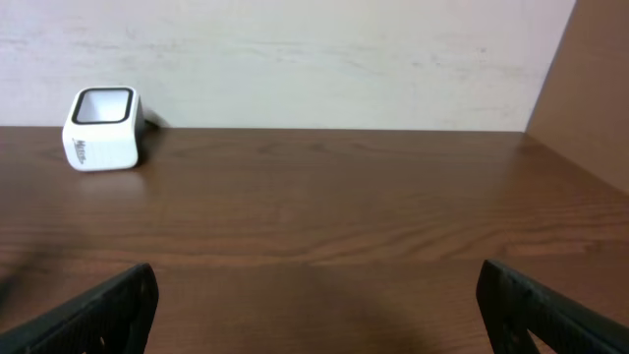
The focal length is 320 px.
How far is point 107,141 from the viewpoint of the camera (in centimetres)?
42.5

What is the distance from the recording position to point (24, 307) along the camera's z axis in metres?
0.261

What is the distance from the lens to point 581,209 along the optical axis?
42.5 centimetres

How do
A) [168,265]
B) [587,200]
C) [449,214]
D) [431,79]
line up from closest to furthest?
[168,265] → [449,214] → [587,200] → [431,79]

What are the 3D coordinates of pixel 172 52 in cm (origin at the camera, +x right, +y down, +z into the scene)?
(-23.0, -20.3, 52.3)

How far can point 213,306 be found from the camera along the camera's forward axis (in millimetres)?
271

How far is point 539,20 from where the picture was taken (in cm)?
55.5

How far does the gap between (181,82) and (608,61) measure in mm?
690

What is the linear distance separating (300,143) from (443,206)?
26.0cm

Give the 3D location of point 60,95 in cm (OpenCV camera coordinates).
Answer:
(-42.9, -13.6, 53.9)

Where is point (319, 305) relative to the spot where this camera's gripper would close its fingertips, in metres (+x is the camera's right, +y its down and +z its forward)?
(0.007, 0.078, 0.182)

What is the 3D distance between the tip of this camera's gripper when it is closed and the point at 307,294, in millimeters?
203

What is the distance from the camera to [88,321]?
6.6 cm

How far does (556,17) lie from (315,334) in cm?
66.2

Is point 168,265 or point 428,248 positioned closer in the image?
point 168,265

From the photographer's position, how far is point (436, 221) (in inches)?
15.21

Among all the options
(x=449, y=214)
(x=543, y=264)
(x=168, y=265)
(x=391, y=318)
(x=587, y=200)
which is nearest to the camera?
(x=391, y=318)

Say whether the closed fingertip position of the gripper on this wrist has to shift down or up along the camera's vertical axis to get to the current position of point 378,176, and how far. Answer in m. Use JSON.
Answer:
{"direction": "up", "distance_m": 0.034}

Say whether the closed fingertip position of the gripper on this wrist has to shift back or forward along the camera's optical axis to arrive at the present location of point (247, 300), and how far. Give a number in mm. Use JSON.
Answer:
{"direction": "forward", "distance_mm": 182}

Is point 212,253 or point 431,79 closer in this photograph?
point 212,253

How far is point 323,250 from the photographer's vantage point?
1.097 feet

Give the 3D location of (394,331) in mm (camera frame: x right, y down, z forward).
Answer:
(67, 127, 258)

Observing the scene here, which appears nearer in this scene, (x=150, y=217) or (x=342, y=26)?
(x=150, y=217)

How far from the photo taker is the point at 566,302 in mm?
69

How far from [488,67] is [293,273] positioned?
1.760ft

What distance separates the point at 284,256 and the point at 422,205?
20.0cm

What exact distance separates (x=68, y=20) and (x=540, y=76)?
0.823m
